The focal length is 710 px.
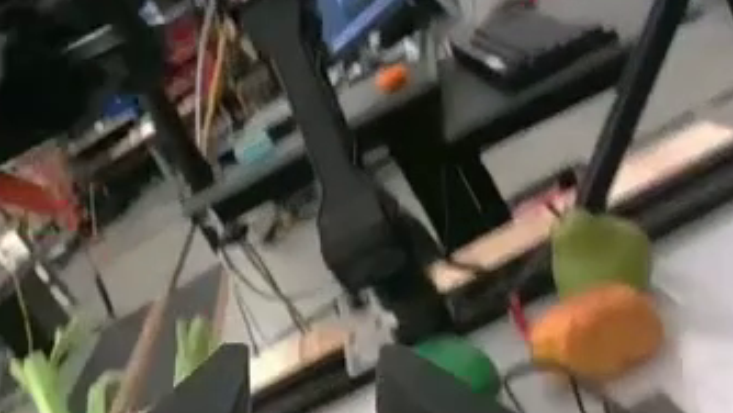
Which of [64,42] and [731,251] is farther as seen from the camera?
[731,251]

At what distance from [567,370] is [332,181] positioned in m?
0.25

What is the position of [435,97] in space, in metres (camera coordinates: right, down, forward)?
(0.090, -0.149, 1.028)

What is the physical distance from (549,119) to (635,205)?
32.6 cm

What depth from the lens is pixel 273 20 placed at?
2.258ft

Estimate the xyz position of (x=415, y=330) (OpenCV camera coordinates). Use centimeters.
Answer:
(4.3, 11.5, 66.6)

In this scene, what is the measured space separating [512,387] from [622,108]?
24.7 centimetres

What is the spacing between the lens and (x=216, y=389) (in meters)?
0.08

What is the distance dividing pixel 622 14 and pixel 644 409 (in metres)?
0.74

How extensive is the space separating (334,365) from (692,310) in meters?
0.32

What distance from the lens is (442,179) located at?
1066 millimetres

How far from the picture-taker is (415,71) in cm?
107.3

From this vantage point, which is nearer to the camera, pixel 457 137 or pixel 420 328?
pixel 420 328

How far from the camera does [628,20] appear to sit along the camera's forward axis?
1.05 metres

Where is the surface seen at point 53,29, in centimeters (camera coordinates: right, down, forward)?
(-16.2, -9.2, 35.3)

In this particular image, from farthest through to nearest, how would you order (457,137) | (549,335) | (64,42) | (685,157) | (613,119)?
(457,137) → (685,157) → (613,119) → (549,335) → (64,42)

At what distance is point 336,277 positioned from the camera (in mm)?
643

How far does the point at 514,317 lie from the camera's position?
2.109 feet

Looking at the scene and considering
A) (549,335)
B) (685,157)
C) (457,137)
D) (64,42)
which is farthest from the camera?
(457,137)

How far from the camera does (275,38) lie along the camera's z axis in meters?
0.69

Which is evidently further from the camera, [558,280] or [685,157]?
[685,157]

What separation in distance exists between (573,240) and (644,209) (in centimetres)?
13.8

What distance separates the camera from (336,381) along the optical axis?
0.69 meters
